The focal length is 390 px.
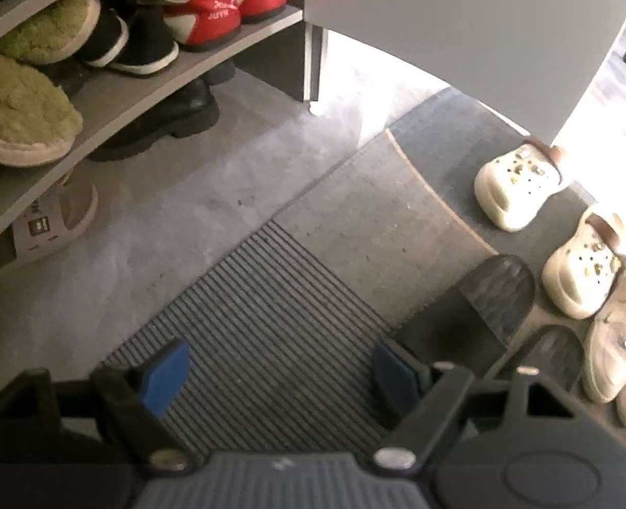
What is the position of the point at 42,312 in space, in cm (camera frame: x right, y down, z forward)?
(-35.2, 7.5, 41.2)

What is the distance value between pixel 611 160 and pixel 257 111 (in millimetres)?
739

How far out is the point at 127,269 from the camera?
1.465 feet

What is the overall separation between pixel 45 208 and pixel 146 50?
259mm

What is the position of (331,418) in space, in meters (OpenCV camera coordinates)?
(0.020, 0.164, 0.365)

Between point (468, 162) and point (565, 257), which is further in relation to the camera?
point (468, 162)

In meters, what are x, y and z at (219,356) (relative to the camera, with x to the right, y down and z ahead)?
(-0.099, 0.108, 0.396)

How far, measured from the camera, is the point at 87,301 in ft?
1.387

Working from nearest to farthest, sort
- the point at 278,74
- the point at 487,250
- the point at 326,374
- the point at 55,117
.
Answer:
the point at 55,117, the point at 326,374, the point at 487,250, the point at 278,74

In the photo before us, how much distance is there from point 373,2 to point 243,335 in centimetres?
42.3

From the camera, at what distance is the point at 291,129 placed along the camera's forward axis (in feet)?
1.886

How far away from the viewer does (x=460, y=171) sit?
0.559 meters

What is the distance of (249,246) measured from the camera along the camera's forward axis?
1.521ft

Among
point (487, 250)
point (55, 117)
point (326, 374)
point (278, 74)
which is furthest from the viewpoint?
point (278, 74)

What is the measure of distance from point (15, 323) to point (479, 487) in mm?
556

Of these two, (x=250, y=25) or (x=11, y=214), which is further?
(x=250, y=25)

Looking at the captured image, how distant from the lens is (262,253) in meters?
0.459

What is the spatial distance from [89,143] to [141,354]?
236mm

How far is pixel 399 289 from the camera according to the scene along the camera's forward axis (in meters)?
0.441

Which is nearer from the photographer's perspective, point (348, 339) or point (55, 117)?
point (55, 117)

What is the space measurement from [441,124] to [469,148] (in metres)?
0.066

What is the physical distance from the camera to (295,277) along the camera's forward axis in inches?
17.42

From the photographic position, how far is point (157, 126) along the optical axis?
53.1cm
